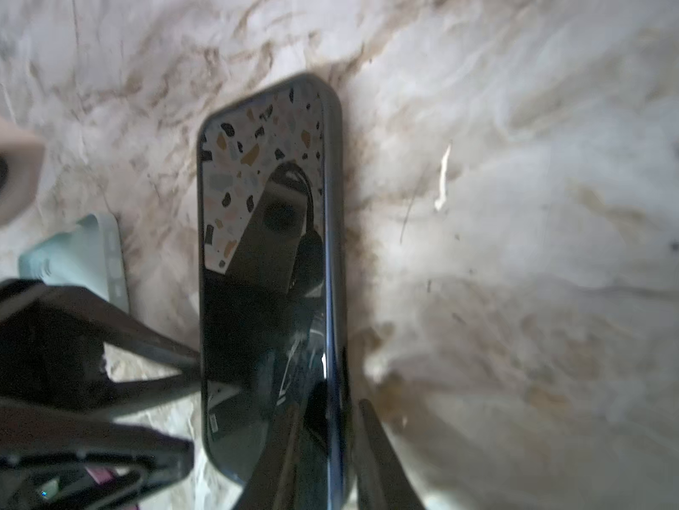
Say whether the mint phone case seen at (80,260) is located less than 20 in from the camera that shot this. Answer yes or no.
yes
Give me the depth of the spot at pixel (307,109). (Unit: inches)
It's 3.8 in away.
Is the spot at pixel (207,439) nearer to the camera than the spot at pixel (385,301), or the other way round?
Looks like the spot at pixel (385,301).
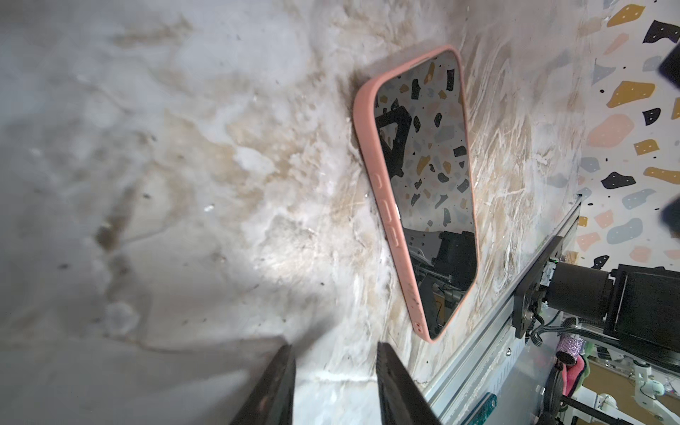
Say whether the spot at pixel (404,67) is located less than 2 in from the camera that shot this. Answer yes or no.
no
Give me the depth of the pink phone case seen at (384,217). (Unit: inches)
It's 4.5 in away.
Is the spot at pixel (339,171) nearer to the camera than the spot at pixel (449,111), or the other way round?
Looks like the spot at pixel (339,171).
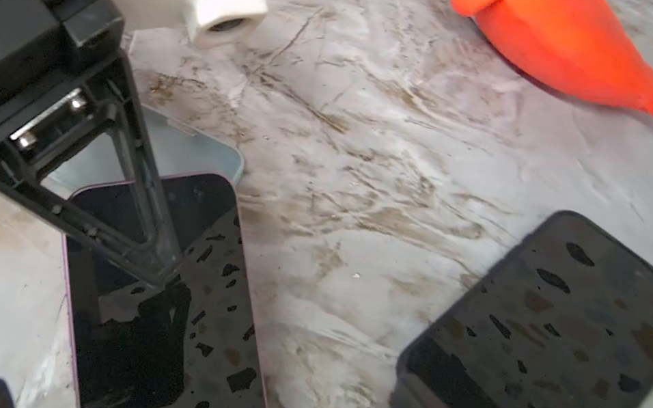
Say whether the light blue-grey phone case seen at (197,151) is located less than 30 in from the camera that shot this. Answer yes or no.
yes
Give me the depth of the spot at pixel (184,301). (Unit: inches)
It's 7.2 in away.
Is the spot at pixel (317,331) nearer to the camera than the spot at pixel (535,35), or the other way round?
Looks like the spot at pixel (317,331).
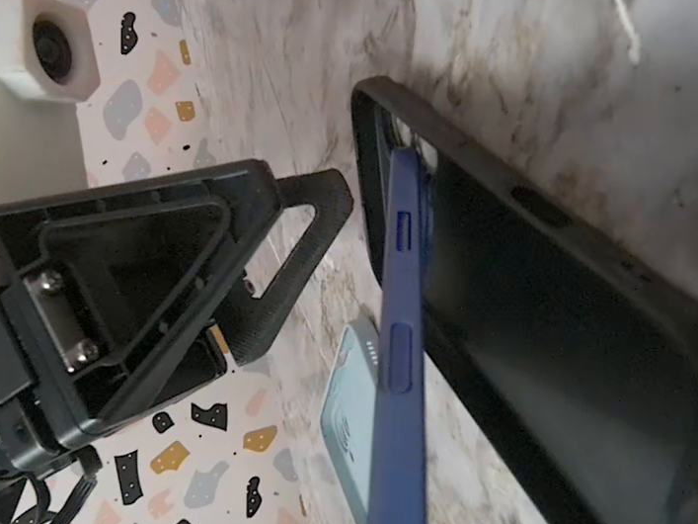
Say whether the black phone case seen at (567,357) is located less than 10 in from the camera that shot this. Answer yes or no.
yes
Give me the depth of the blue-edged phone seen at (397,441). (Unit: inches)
It's 3.5 in away.
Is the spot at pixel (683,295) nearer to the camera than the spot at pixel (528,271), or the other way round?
Looks like the spot at pixel (683,295).
